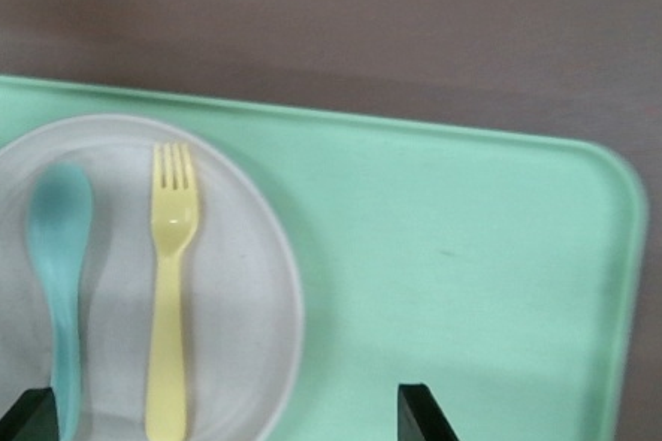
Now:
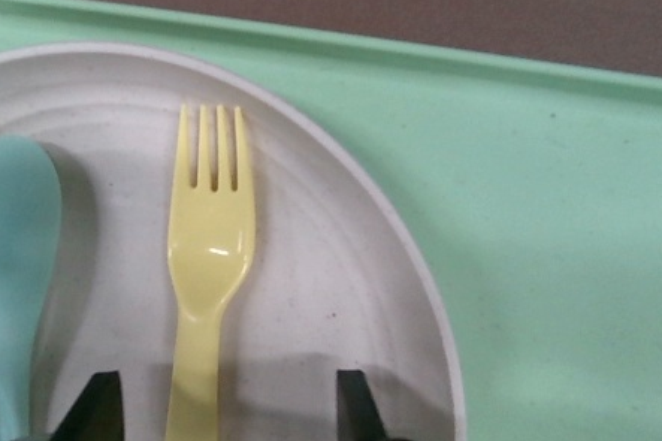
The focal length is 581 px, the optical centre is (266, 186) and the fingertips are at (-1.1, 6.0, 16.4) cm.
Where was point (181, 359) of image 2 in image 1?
[160, 282]
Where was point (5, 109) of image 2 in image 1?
[58, 148]
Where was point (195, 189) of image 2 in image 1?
[164, 188]
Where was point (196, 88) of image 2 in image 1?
[162, 135]
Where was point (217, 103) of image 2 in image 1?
[174, 142]
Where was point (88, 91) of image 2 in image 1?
[104, 137]
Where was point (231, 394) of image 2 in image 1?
[188, 301]
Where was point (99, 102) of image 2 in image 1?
[110, 143]
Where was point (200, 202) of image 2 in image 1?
[167, 195]
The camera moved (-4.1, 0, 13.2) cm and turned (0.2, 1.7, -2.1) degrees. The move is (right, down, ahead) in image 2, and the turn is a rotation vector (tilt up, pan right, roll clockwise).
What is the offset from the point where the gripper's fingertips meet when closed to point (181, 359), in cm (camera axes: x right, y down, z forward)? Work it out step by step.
Match in image 1: (160, 282)
Lens distortion: small
Corrected for the turn = (160, 282) rotated by (-0.2, -1.7, 2.1) degrees = (139, 280)
Parallax in y = 280 - 359 = -79 px
Pixels from centre = 280 - 186 = 94 px
Depth = (focal length * move down - pixels from centre * move ahead) / parallax = (581 * 0 - 94 * 13.2) / (-79) = (0 - 1240.8) / (-79) = -1240.8 / (-79) = 15.7 cm
Right of the camera = (x - centre x) * depth / focal length = (181 - 266) * 15.7 / 581 = -2.3 cm
Down from the camera = (y - centre y) * depth / focal length = (359 - 186) * 15.7 / 581 = 4.7 cm
Offset = (right, down, depth) - fingertips = (-2.3, 4.7, 15.7) - (-1.1, 6.0, 16.4) = (-1.2, -1.3, -0.7) cm
If I closed now, would that point be between the fingertips? maybe
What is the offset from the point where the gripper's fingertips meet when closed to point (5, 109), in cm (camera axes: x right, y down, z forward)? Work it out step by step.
Match in image 1: (58, 148)
Lens distortion: small
Corrected for the turn = (58, 148) rotated by (-0.2, -1.7, 2.1) degrees = (40, 142)
Parallax in x = 40 - 5 = 35 px
Pixels from centre = 40 - 266 = -226 px
Depth = (focal length * move right - pixels from centre * move ahead) / parallax = (581 * (-4.1) - (-226) * 13.2) / 35 = (-2382.1 - (-2983.2)) / 35 = 601.1 / 35 = 17.2 cm
Right of the camera = (x - centre x) * depth / focal length = (5 - 266) * 17.2 / 581 = -7.7 cm
Down from the camera = (y - centre y) * depth / focal length = (109 - 186) * 17.2 / 581 = -2.3 cm
Offset = (right, down, depth) - fingertips = (-7.7, -2.3, 17.2) - (-1.1, 6.0, 16.4) = (-6.6, -8.3, 0.8) cm
If I closed now, would that point be between the fingertips? no
